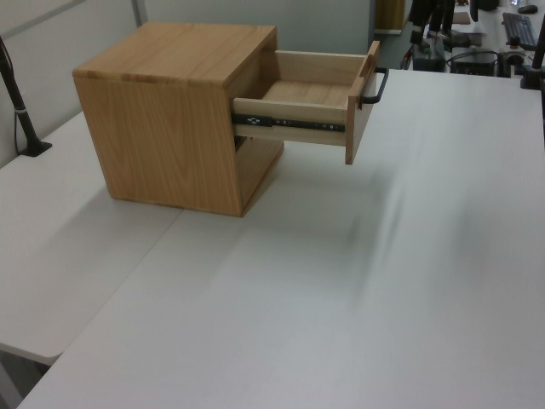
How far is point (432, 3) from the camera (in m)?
0.969
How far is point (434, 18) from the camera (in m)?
1.051
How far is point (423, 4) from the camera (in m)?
0.937
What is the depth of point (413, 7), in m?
0.949
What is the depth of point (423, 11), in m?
0.942
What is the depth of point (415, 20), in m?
0.958
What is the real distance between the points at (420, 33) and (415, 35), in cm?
1.0
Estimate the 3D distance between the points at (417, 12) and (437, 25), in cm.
10.2
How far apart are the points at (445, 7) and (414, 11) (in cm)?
11.4
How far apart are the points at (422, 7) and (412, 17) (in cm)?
2.7
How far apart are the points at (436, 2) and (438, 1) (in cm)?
0.7
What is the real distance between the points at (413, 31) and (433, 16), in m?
0.100
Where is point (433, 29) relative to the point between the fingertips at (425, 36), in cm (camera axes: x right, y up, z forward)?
2.5, 2.3, 2.7
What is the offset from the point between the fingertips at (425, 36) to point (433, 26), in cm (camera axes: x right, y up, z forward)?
2.5, 2.7, 2.5
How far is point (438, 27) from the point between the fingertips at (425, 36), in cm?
4.5
